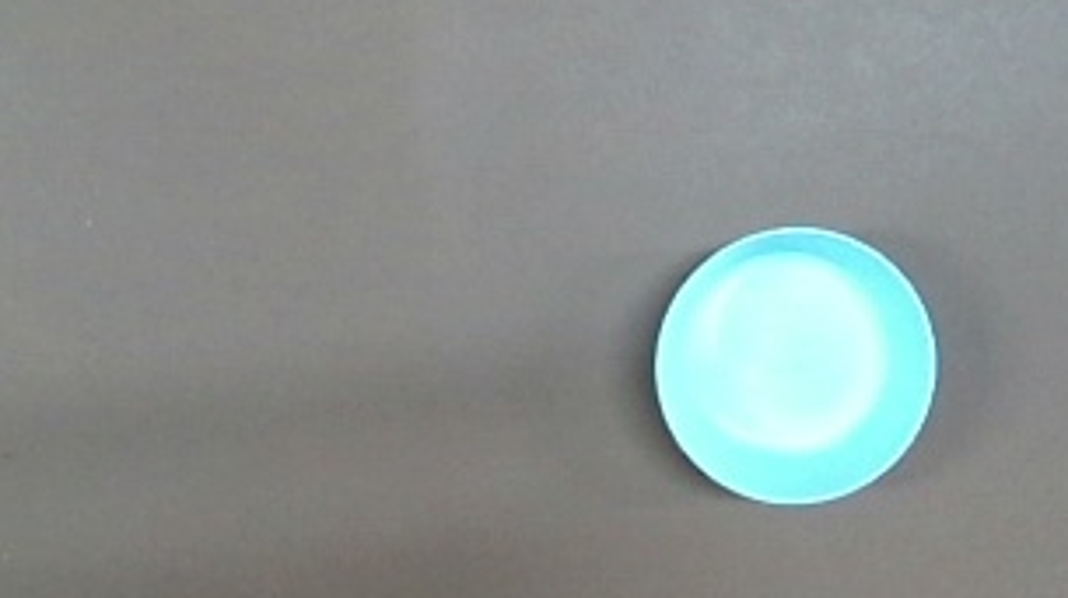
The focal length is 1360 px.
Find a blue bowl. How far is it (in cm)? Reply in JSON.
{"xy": [793, 365], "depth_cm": 61.2}
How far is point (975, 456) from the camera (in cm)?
62.6
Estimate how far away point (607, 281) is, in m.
0.62
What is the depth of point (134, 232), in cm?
62.2
